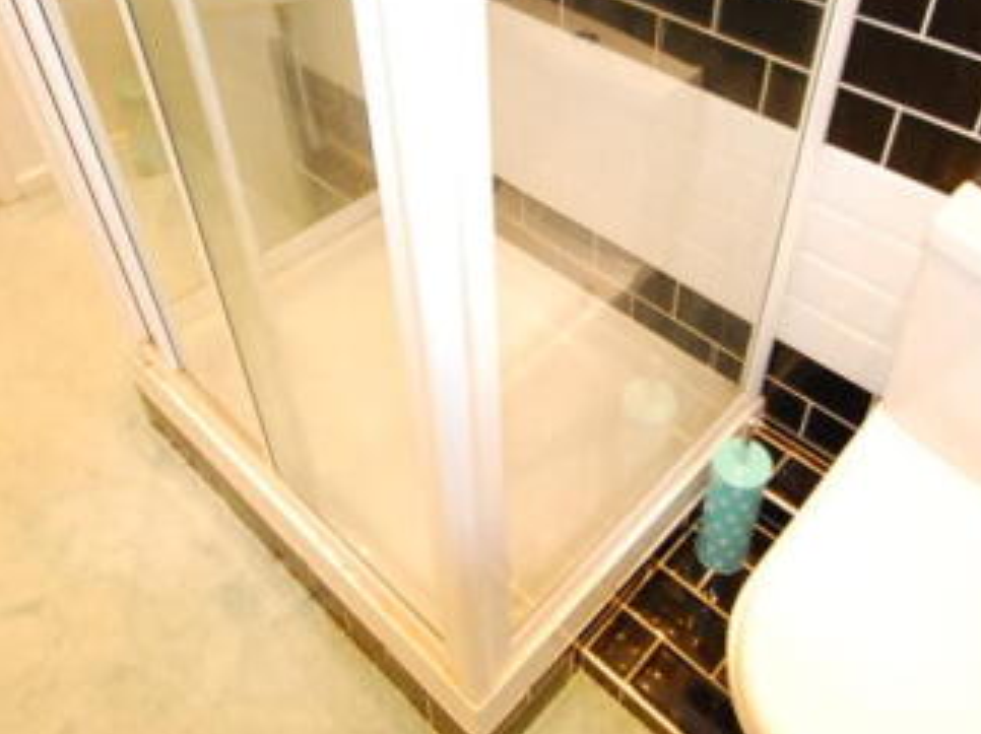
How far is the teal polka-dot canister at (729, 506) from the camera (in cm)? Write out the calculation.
Endpoints: (749, 437), (717, 575)
Actual size: about 23.3 cm
Size in the image = sqrt((749 - 717)^2 + (575 - 437)^2) = 142 px
Focal length: about 830 px
Depth = focal length * actual size / size in the image = 830 * 23.3 / 142 = 136.2 cm
